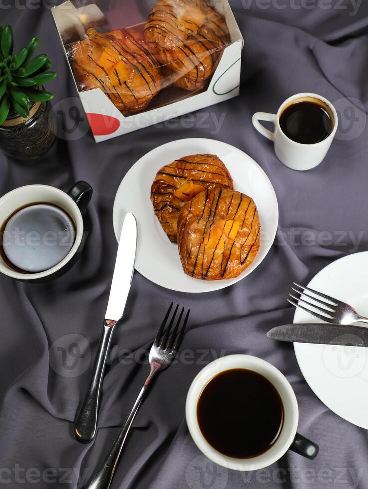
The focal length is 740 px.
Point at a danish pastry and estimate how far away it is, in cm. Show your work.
Location: (218, 234)
Edge pixels: (202, 278), (233, 190)
Span in pixels = √((233 - 202)² + (278 - 190)²) = 93 px
True span ≈ 8.7 cm
Depth = focal length × true span / span in pixels = 740 × 8.7 / 93 = 69.2 cm
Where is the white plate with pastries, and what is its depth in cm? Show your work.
Location: (159, 242)
Edge pixels: (114, 202), (276, 230)
Span in pixels = √((276 - 114)² + (230 - 202)²) = 164 px
True span ≈ 16.3 cm
Depth = focal length × true span / span in pixels = 740 × 16.3 / 164 = 73.5 cm
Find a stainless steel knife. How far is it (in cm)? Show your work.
Location: (109, 324)
Edge pixels: (82, 442), (133, 216)
Span in pixels = √((133 - 82)² + (442 - 216)²) = 232 px
True span ≈ 22.7 cm
Depth = focal length × true span / span in pixels = 740 × 22.7 / 232 = 72.4 cm
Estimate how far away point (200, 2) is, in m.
0.730
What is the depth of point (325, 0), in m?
0.797
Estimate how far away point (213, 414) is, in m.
0.673
